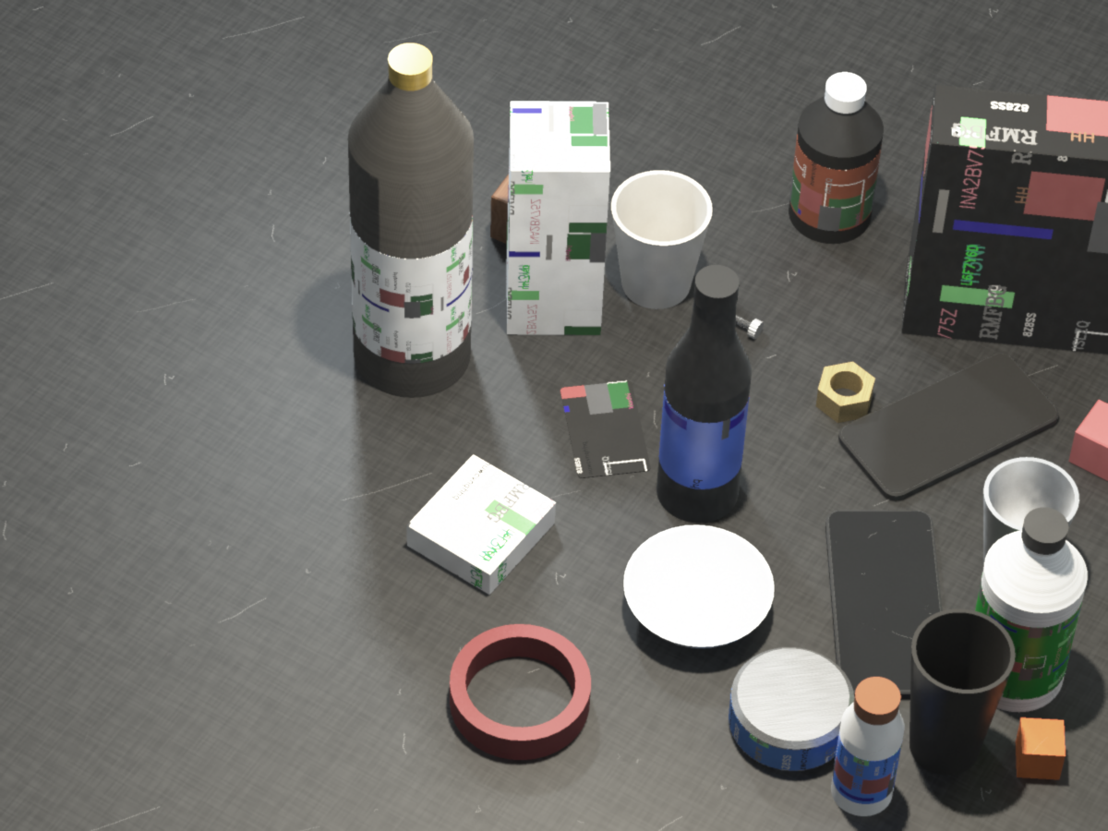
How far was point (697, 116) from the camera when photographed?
283.9cm

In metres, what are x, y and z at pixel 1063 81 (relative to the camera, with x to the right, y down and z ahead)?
(0.410, -0.269, 2.875)

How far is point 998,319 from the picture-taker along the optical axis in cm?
267.7

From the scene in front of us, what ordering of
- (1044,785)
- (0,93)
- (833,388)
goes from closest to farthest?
1. (1044,785)
2. (833,388)
3. (0,93)

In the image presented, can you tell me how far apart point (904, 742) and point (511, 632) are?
28.3 cm

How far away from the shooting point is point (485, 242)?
2749 millimetres

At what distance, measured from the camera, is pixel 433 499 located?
2557 millimetres

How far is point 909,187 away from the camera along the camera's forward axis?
110.10 inches

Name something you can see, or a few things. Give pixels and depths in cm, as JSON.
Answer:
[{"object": "box", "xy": [557, 217], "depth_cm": 258.8}]

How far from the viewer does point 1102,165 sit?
253.7 centimetres

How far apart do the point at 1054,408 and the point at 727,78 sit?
1.360 feet

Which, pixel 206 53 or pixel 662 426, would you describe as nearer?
pixel 662 426

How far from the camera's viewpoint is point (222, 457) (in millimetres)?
2609

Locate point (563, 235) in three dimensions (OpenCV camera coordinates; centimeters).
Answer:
(0.7, -13.1, 260.4)

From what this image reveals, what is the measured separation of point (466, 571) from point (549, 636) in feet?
0.287

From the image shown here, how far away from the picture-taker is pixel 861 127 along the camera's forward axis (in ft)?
8.789

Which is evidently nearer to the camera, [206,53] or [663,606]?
[663,606]

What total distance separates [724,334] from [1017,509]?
27.0 centimetres
